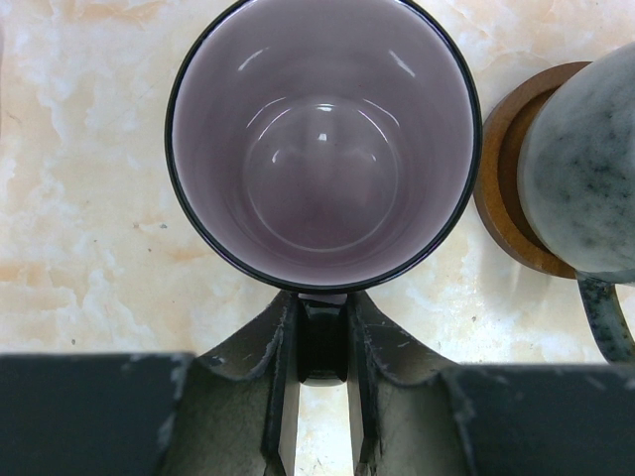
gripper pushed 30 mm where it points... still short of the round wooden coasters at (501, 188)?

Yep.

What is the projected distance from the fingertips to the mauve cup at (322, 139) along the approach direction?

54 mm.

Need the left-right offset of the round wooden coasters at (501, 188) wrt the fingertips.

Right by 87 mm.

